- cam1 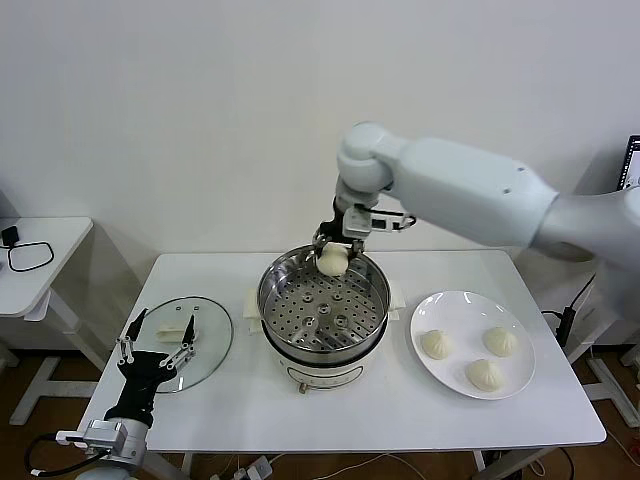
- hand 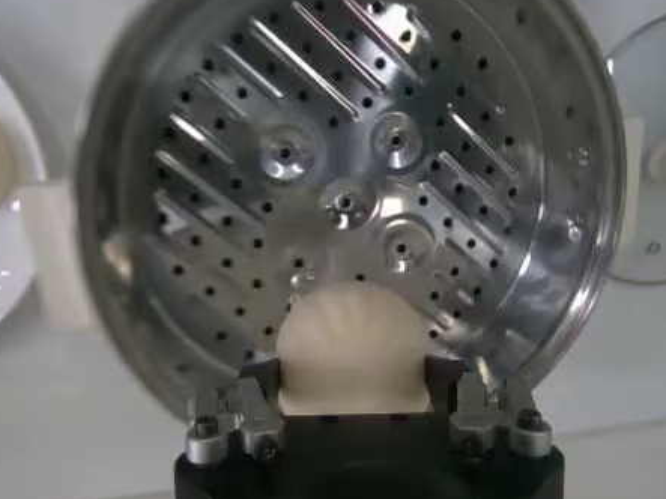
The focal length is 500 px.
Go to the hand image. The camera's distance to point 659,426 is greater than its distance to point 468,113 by 30.6 centimetres.
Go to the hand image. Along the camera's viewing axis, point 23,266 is 42.8 centimetres out.
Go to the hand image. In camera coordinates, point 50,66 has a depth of 41.2 centimetres.
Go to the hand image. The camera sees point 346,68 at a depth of 30.6 centimetres.
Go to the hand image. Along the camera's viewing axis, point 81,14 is 40.6 centimetres out.
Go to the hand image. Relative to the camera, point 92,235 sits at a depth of 24.5 centimetres.
